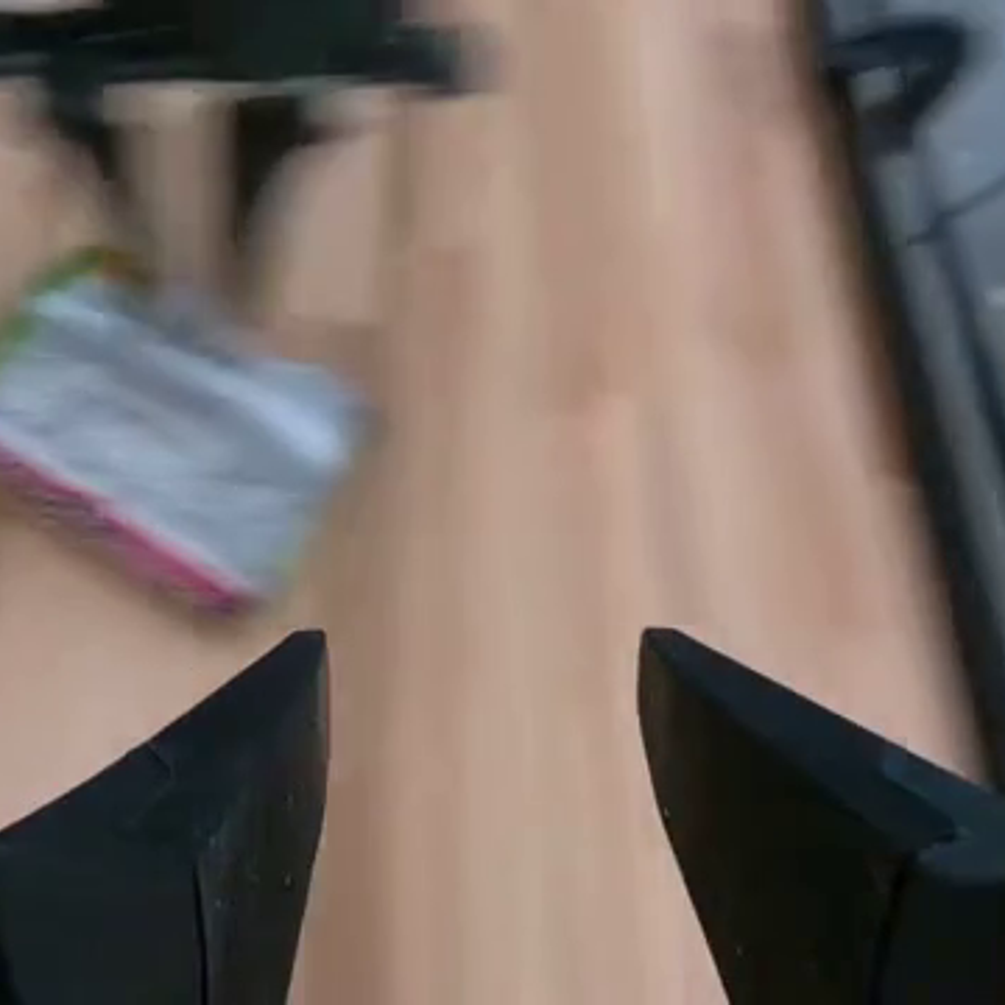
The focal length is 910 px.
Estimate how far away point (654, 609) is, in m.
0.37
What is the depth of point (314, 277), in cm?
39.4
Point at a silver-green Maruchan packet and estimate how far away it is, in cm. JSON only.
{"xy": [171, 436], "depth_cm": 31.8}
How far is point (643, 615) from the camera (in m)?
0.36
